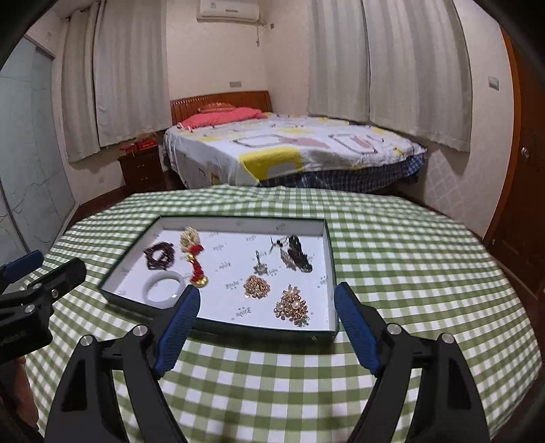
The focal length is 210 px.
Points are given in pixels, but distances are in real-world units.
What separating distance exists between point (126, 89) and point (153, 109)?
1.495 feet

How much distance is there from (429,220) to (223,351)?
50.8 centimetres

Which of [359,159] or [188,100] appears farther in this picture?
[188,100]

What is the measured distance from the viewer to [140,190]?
6.407 ft

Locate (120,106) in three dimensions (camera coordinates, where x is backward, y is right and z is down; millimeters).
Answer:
(-1567, -1614, -1412)

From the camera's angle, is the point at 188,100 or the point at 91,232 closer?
the point at 91,232

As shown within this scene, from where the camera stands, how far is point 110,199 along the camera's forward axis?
1.927 m

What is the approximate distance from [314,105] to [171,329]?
91.81 inches

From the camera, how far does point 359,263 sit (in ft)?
0.983

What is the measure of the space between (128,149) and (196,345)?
7.426 feet

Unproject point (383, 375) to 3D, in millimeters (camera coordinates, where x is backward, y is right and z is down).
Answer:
(-50, 40, 48)

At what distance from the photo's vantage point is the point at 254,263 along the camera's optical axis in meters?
0.316

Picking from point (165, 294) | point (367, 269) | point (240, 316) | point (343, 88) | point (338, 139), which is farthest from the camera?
point (343, 88)

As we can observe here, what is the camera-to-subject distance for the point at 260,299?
259 mm

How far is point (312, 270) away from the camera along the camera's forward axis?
0.295m

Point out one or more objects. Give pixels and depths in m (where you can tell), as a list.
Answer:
- shallow green tray (259, 329): 0.188 m
- pearl-and-gold brooch (293, 307): 0.226 m
- gold brooch (256, 287): 0.275 m
- white bangle (164, 290)

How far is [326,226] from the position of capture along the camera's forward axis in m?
0.332

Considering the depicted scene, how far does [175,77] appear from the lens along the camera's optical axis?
1.824 m
